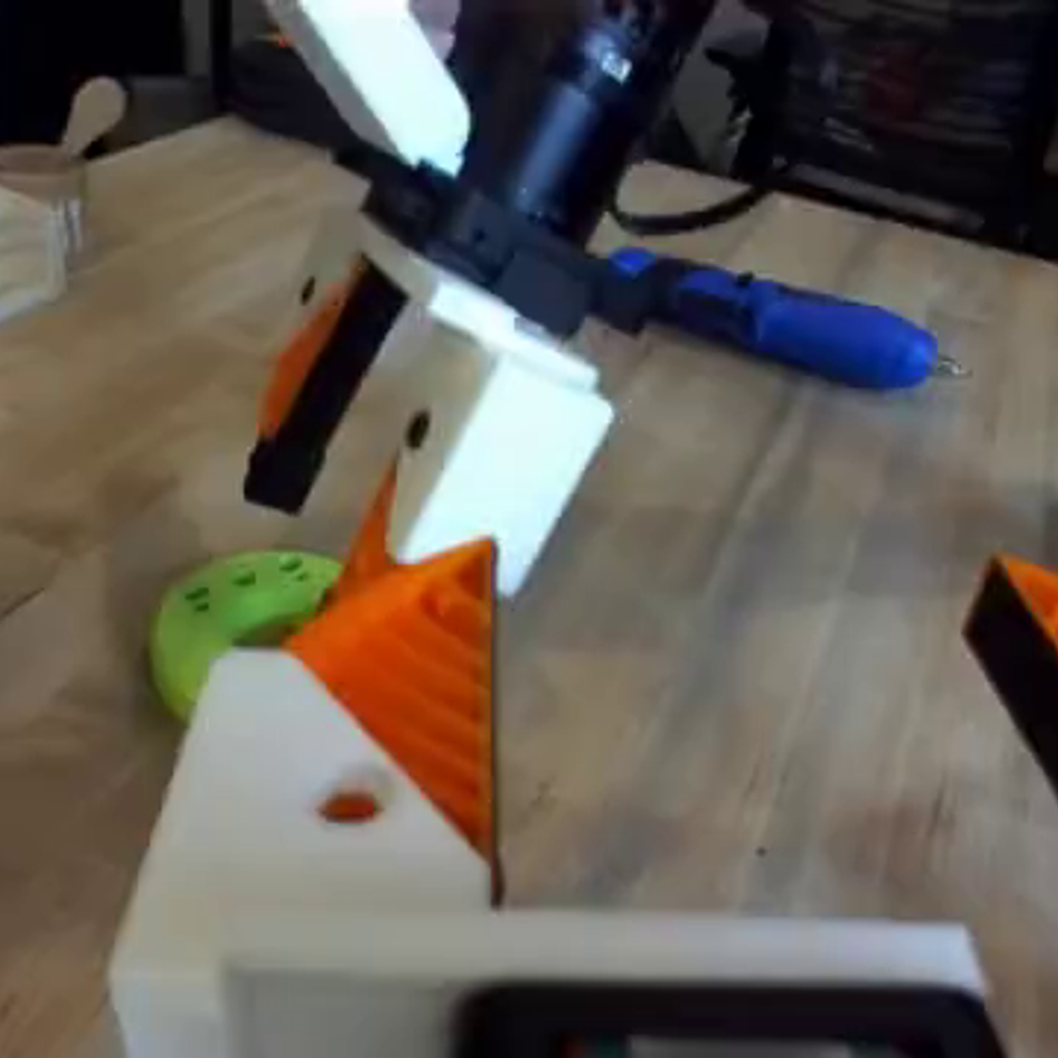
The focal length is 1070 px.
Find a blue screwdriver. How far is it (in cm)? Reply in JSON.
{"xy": [839, 339], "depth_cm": 62.1}
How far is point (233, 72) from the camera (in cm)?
95.4
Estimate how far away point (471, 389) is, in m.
0.265
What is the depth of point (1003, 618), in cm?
16.5
